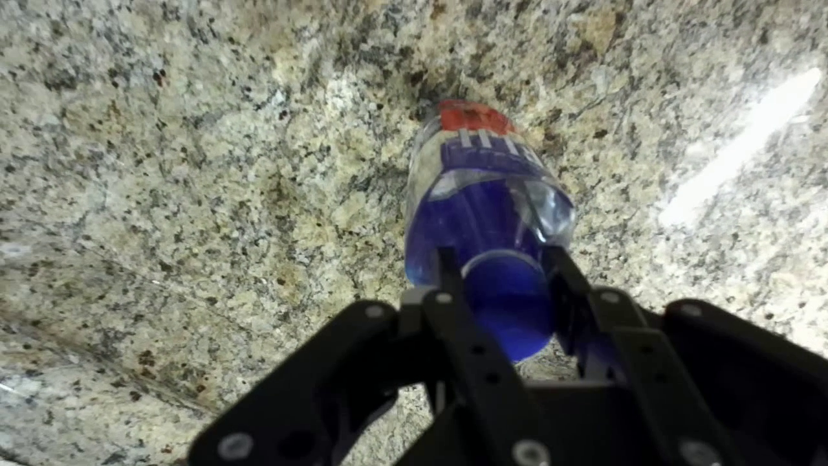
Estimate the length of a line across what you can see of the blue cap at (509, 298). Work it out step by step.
Real size ≈ 3.4 cm
Edge pixels: (493, 257), (532, 354)
Apparent size = √((532 − 493)² + (354 − 257)²) = 105 px
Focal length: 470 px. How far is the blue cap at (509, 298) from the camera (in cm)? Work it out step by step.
Distance = focal length × real size / apparent size = 470 × 3.4 / 105 = 15.2 cm
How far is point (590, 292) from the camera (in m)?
0.13
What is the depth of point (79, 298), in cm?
31.2
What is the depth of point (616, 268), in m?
0.34
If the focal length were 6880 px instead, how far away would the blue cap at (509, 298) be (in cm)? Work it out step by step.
Distance = focal length × real size / apparent size = 6880 × 3.4 / 105 = 222.8 cm
